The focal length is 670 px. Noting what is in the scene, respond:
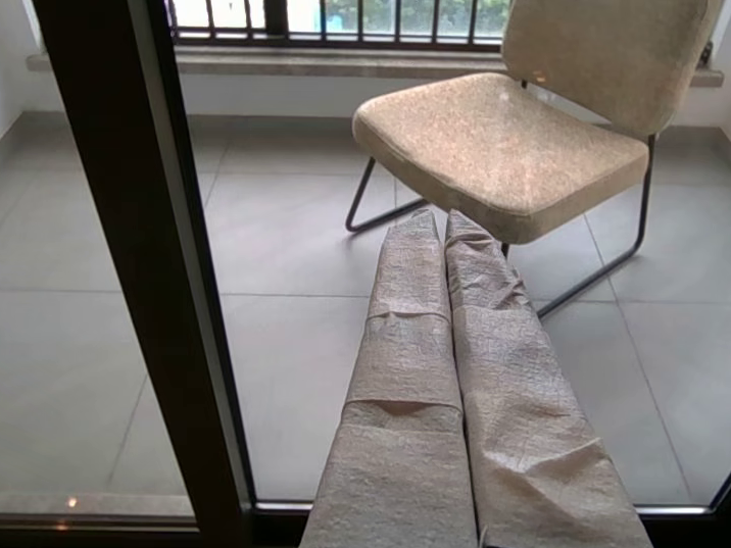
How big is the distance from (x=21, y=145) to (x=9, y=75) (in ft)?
0.748

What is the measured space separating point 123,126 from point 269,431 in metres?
0.952

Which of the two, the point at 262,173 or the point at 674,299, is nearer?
the point at 674,299

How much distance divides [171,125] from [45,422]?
103.8 centimetres

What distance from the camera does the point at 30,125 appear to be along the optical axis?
89.69 inches

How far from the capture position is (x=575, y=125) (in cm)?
167.9

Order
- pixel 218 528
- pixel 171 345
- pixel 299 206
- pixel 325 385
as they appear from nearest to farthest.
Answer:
pixel 171 345 < pixel 218 528 < pixel 325 385 < pixel 299 206

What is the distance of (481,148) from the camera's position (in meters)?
1.578

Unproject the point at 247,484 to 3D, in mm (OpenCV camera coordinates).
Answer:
(-205, 372, 1166)

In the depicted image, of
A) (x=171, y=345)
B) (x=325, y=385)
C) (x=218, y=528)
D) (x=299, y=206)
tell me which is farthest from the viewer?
(x=299, y=206)

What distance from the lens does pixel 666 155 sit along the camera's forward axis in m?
2.140

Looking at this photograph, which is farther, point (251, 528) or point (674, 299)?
point (674, 299)

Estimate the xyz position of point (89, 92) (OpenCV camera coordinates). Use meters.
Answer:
(-0.264, -0.173, 0.643)

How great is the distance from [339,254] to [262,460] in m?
0.666

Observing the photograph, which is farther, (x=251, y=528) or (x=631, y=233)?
(x=631, y=233)

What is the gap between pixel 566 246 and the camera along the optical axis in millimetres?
1889

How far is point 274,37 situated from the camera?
7.317 feet

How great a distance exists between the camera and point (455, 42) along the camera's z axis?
7.214 ft

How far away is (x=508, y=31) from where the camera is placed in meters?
1.823

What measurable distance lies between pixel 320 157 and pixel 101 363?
979 millimetres

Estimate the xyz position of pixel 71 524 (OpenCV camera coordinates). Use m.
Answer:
(-0.544, 0.467, 1.238)

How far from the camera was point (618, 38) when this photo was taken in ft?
5.182

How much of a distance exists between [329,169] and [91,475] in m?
1.170
